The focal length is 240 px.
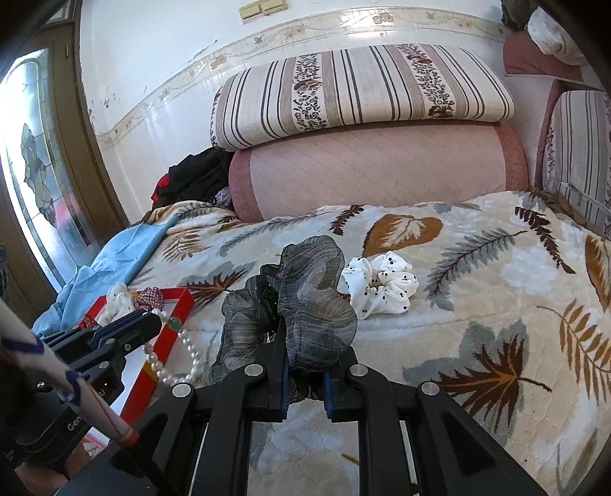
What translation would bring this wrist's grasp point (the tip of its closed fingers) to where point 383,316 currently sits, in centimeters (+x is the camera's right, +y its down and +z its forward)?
(8.6, 1.9, 10.6)

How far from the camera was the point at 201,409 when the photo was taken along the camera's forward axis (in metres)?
0.061

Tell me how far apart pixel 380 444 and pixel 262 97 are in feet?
1.956

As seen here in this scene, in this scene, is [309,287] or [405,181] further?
[405,181]

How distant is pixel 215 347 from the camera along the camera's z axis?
25.2 cm

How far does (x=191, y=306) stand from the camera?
321 millimetres

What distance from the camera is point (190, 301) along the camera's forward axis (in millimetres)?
322

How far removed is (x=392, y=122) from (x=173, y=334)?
557 mm

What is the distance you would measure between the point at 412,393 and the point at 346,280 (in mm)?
168

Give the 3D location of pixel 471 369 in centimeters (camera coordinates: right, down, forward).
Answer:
(15.3, 9.6, 15.5)

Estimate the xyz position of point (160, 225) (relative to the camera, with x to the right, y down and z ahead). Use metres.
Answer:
(-0.431, -0.117, 0.618)

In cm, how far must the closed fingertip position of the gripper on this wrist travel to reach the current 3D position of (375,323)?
12.9

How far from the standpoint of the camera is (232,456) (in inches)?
1.59

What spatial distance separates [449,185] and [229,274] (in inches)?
19.02

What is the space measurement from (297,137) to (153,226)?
52.4 cm

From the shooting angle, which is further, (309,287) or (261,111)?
(261,111)

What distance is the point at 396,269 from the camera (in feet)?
0.799

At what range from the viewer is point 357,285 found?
0.224 metres

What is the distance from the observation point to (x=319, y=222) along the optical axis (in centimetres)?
45.6

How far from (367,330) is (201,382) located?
0.186m

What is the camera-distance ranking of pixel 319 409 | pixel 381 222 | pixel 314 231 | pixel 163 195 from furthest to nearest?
pixel 163 195, pixel 314 231, pixel 381 222, pixel 319 409

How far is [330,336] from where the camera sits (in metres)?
0.081

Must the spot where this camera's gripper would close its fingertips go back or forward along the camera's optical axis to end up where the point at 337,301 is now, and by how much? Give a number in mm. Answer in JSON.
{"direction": "back", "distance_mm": 37}

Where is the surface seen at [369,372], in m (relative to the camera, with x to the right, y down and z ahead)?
(0.025, 0.039, 0.076)

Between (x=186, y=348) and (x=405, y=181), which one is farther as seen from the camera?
(x=405, y=181)

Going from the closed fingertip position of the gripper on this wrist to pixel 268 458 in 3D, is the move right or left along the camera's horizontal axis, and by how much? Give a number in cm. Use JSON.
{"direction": "left", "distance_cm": 2.8}

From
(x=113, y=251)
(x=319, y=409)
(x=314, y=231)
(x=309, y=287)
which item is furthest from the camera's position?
(x=113, y=251)
